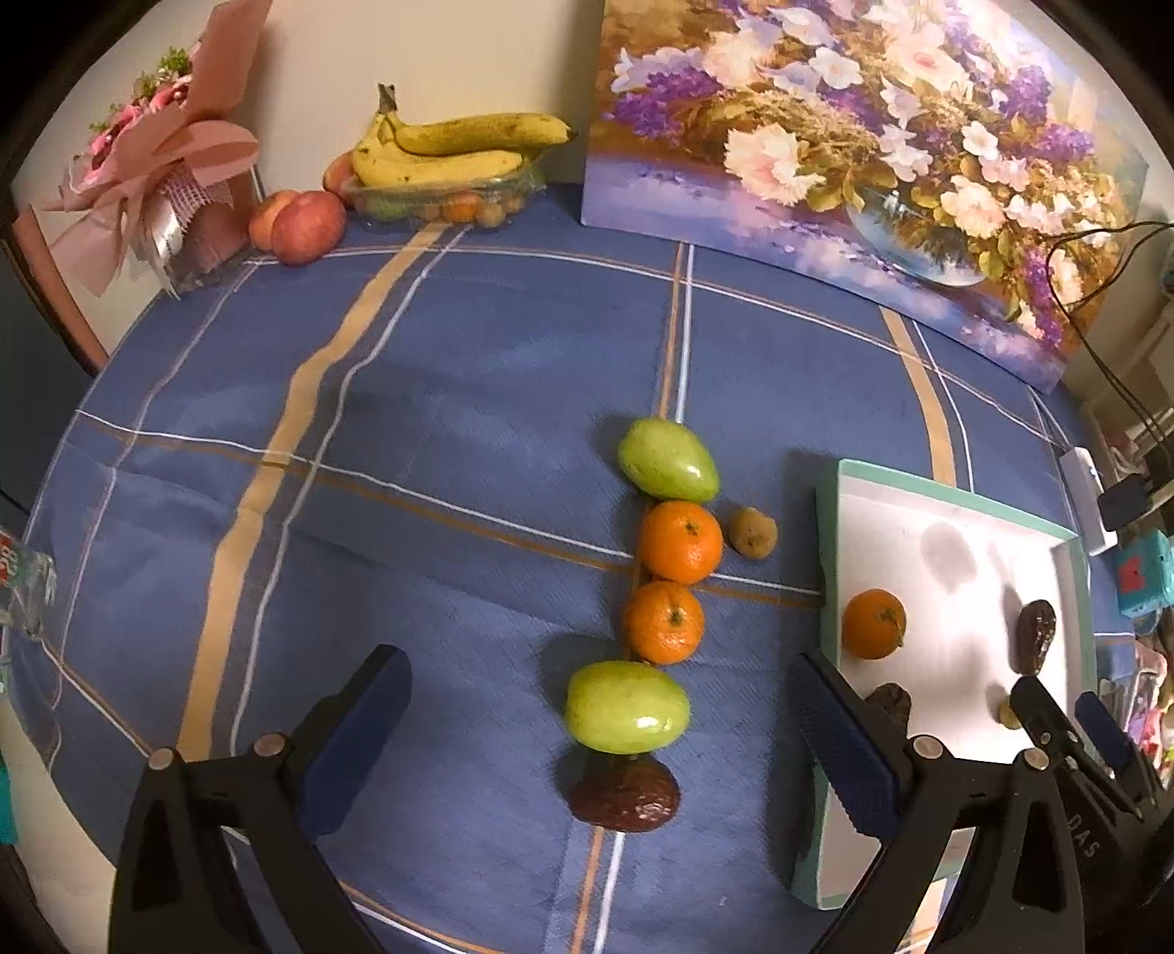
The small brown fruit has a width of 28 millimeters.
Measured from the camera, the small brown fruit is 210 millimeters away.
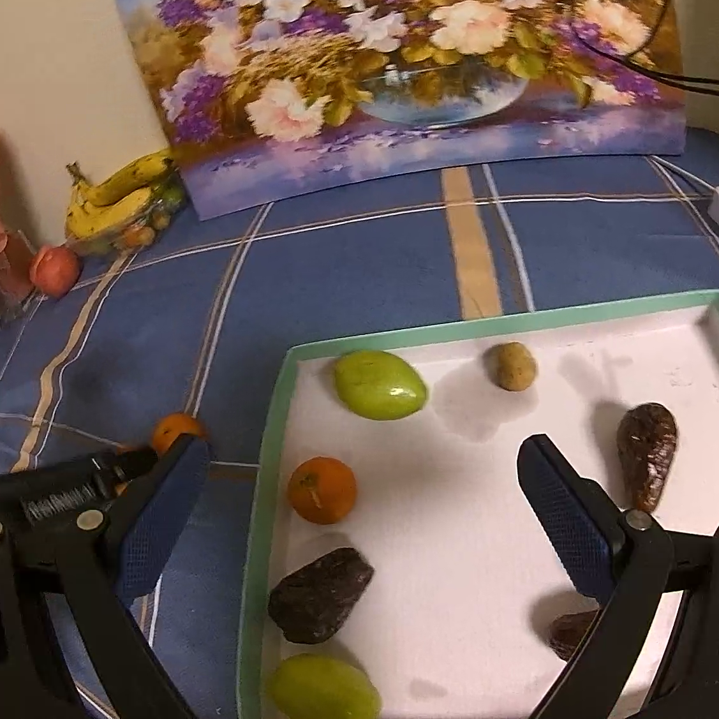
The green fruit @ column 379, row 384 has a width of 50 millimeters.
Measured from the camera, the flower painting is 290 millimeters away.
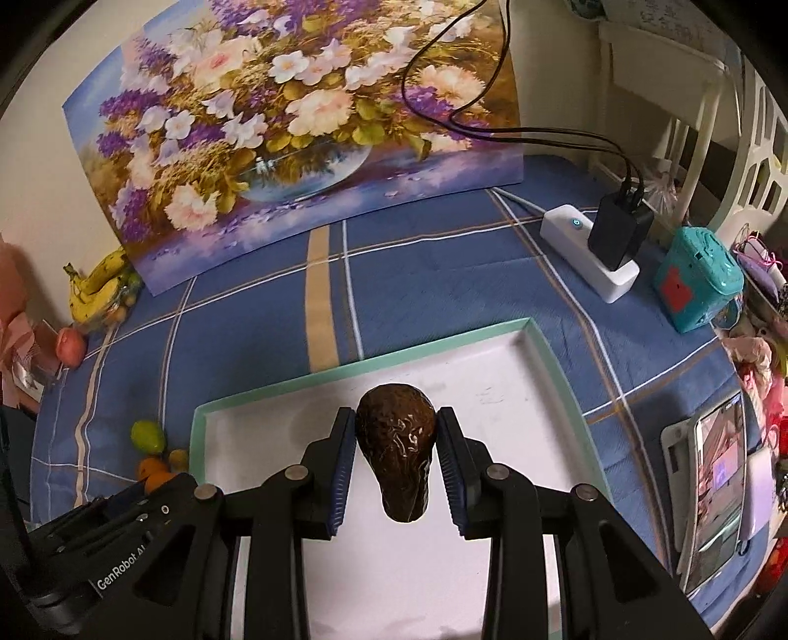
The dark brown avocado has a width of 26 millimeters.
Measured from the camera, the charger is 223 millimeters away.
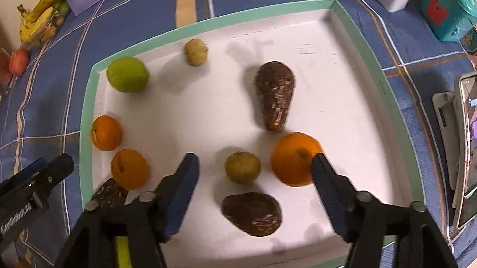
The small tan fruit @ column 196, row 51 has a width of 24 millimeters.
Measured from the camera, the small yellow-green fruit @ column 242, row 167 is 137 millimeters away.
